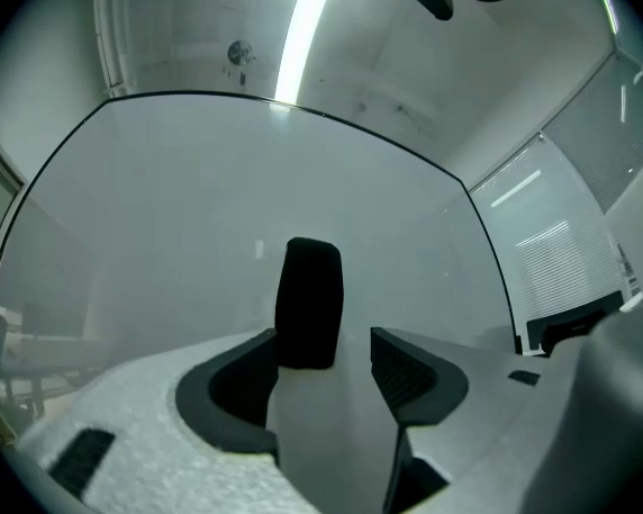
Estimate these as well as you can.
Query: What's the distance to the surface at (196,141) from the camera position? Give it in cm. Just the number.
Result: 18.4
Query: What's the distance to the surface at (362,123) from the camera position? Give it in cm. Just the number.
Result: 181.2
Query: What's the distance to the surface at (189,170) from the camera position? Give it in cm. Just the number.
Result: 16.6
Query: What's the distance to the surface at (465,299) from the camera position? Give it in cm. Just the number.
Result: 25.1
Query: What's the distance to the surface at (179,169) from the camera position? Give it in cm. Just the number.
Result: 16.2
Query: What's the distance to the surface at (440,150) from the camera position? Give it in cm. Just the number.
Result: 163.8
